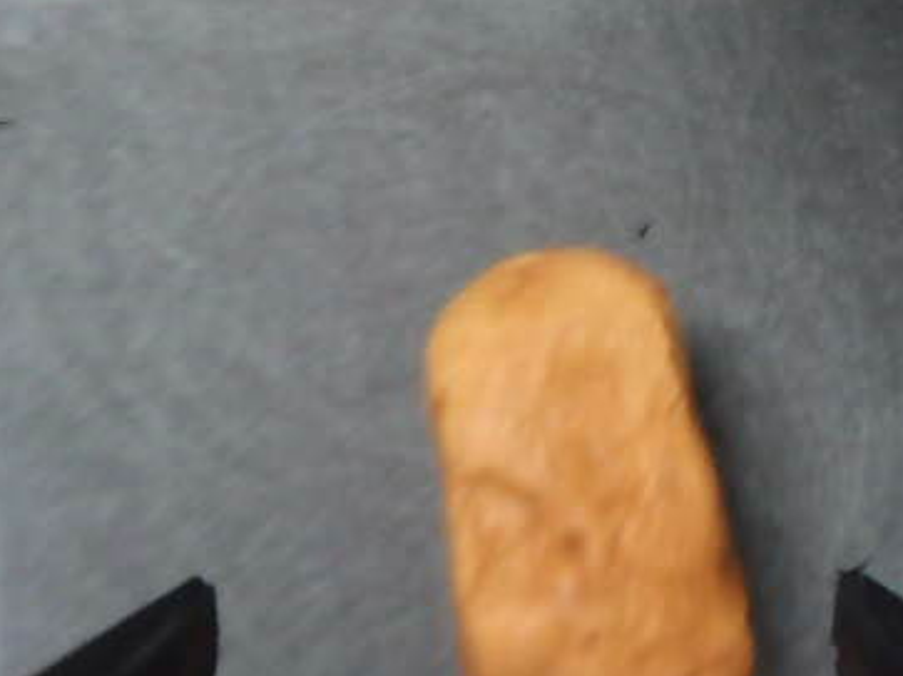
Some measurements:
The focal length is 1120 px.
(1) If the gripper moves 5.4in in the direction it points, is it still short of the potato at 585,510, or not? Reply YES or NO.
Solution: NO.
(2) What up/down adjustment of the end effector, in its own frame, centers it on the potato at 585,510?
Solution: 0.8in down.
